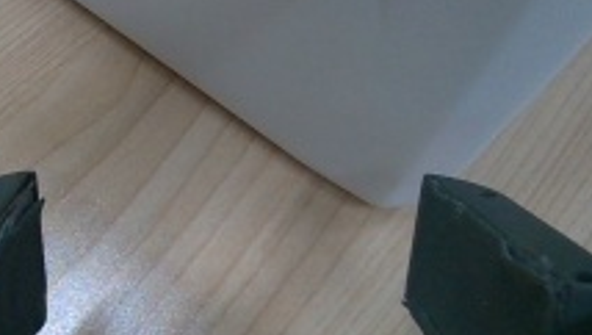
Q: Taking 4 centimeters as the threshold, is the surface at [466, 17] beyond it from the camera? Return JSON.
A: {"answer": true}
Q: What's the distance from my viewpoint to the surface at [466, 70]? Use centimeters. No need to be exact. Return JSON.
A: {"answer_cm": 10}
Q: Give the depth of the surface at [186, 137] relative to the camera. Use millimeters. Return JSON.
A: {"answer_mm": 147}
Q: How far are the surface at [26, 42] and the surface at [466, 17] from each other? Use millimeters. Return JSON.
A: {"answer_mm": 113}
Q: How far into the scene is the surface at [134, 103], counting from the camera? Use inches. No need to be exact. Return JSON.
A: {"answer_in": 6}
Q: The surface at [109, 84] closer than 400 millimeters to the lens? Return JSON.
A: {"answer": true}
